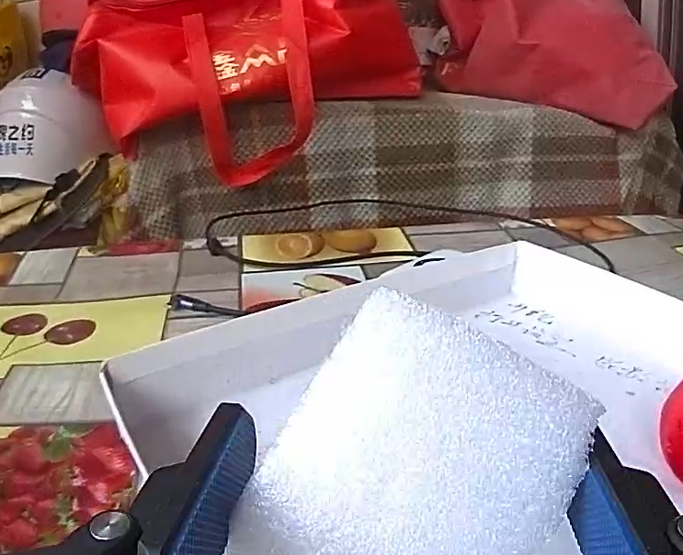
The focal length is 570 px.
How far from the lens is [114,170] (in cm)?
70.5

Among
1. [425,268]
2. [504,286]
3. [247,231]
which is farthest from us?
[247,231]

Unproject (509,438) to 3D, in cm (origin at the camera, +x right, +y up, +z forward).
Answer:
(3.3, -3.2, 10.5)

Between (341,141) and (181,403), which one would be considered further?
(341,141)

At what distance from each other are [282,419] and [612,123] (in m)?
0.588

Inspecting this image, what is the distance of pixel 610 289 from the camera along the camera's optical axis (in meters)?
0.349

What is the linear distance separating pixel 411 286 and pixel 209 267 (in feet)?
0.673

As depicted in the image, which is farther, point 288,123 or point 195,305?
point 288,123

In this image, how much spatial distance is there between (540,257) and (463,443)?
31.1 centimetres

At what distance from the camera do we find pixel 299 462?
0.353 feet

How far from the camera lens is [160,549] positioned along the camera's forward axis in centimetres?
7.4

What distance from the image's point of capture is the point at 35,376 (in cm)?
31.7

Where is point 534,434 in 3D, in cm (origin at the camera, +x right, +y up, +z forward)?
(3.8, -3.1, 10.5)

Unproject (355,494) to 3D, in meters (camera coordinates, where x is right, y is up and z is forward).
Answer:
(0.002, -0.042, 0.104)

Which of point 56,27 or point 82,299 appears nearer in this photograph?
point 82,299

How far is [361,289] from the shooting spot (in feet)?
1.072

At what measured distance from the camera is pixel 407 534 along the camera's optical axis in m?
0.101

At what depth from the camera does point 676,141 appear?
26.37 inches

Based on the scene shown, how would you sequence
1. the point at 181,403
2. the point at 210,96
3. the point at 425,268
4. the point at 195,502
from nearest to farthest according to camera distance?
the point at 195,502, the point at 181,403, the point at 425,268, the point at 210,96

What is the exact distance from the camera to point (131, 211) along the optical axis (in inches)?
25.52

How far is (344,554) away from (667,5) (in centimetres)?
91.6

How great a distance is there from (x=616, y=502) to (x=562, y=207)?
653 millimetres
